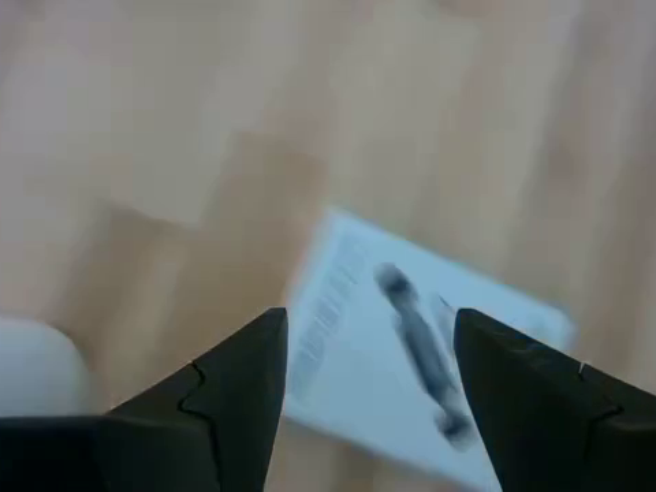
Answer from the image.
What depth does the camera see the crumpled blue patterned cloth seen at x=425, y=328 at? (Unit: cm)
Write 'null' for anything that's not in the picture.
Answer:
null
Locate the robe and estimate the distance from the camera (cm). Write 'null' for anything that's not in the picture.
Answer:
null
